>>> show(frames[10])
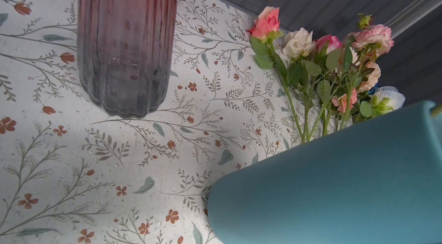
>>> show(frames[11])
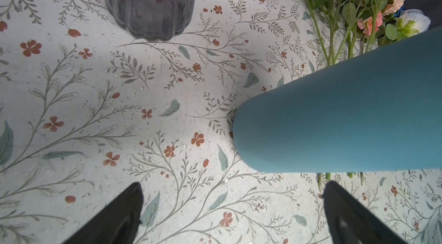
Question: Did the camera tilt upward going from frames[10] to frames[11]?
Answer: no

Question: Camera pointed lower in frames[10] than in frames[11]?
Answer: no

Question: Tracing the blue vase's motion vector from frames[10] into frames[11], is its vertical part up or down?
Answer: up

